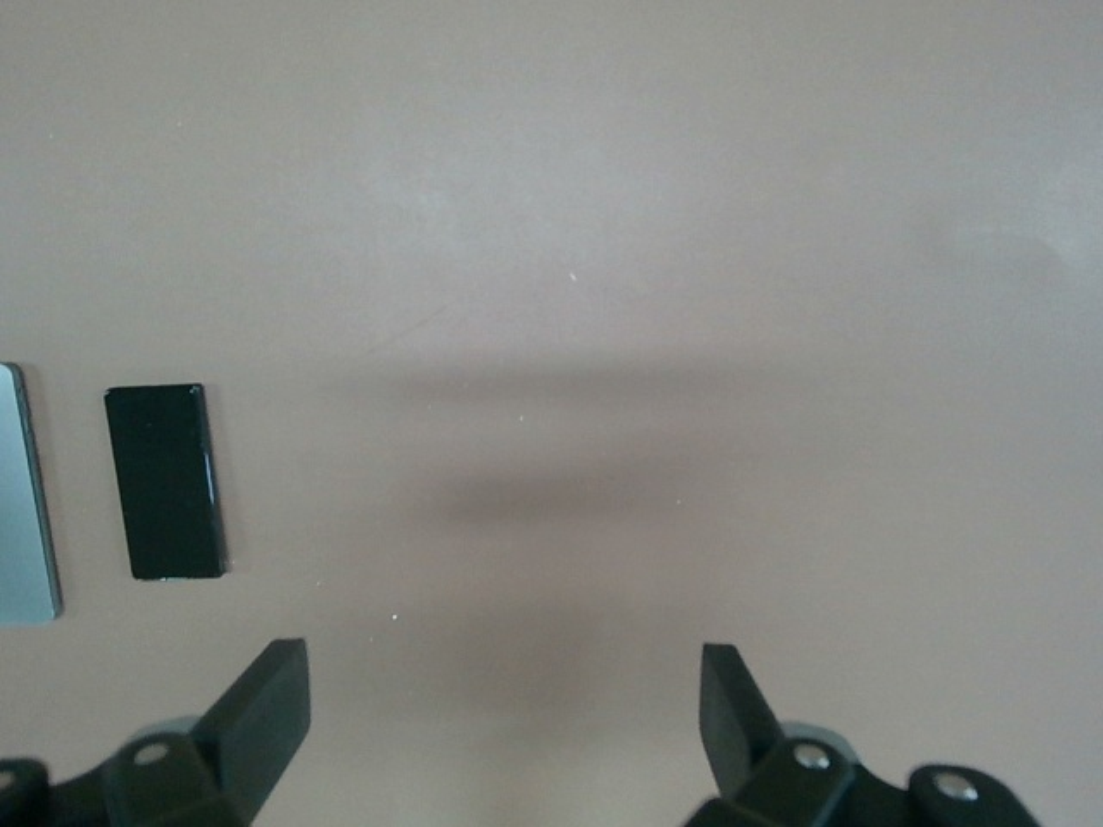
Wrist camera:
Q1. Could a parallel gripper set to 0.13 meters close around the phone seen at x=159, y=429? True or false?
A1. True.

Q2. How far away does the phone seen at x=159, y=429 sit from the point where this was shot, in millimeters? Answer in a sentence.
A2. In this image, the depth of the phone seen at x=159, y=429 is roughly 516 millimeters.

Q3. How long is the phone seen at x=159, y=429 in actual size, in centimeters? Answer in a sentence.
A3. Lengthwise, the phone seen at x=159, y=429 comes in at around 15.7 centimeters.

